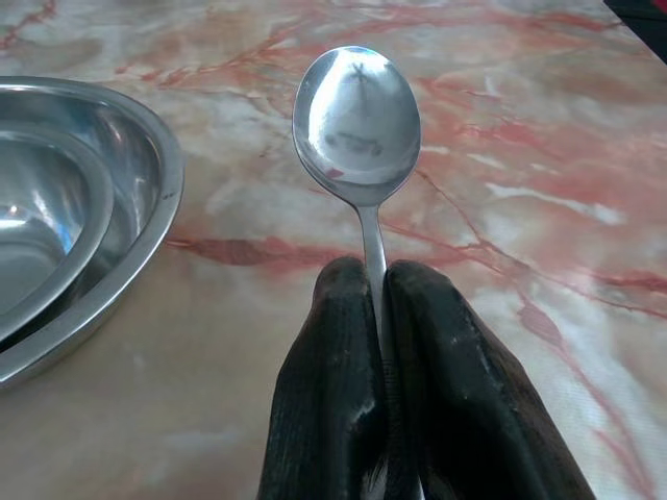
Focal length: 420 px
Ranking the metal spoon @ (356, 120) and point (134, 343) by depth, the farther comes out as point (134, 343).
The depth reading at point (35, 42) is 32 cm.
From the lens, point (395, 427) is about 7 cm away.
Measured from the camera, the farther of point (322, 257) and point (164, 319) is point (322, 257).
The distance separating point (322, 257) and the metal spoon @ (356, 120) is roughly 8 cm.
